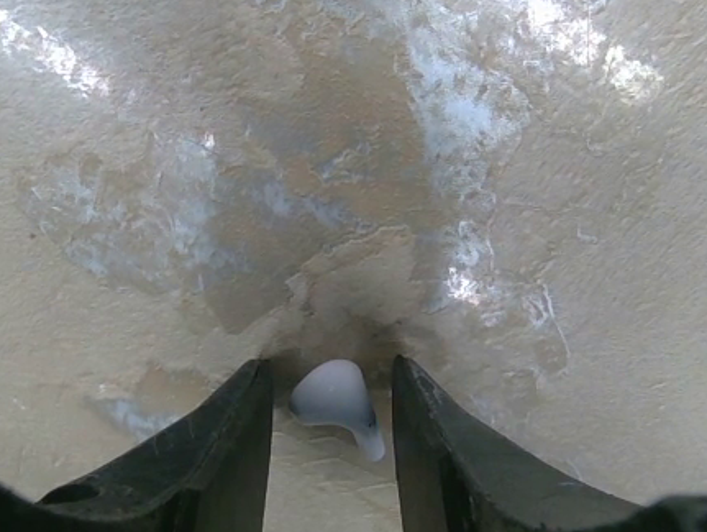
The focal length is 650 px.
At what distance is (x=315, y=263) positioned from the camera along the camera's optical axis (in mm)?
139

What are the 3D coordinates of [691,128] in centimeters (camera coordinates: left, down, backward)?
(-6.6, -2.7, -12.9)

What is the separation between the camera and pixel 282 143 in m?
0.13

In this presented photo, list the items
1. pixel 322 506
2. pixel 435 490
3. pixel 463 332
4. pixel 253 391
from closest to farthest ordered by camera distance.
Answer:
1. pixel 435 490
2. pixel 253 391
3. pixel 463 332
4. pixel 322 506

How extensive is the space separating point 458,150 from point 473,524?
85 mm

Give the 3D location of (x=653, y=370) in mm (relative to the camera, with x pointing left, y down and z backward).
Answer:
(-71, 25, -152)

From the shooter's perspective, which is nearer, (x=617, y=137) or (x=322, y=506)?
(x=617, y=137)

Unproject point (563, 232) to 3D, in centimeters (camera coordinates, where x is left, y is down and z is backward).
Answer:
(-4.4, -0.7, -13.7)

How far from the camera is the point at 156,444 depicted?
0.09 meters

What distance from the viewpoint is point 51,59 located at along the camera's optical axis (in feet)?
0.40

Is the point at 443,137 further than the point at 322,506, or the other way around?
the point at 322,506

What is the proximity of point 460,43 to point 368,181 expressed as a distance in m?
0.03

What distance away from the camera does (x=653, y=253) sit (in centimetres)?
14.0

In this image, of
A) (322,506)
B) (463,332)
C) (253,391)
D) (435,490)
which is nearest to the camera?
(435,490)

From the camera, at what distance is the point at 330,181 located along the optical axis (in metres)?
0.13

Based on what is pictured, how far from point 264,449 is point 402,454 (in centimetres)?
2.9

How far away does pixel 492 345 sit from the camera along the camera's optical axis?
148mm

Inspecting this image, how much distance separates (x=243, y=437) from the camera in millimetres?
100

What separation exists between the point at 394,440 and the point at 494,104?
7.5 cm

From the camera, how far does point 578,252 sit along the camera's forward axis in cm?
13.9

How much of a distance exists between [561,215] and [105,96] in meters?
0.09

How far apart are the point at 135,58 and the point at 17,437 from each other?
99 mm
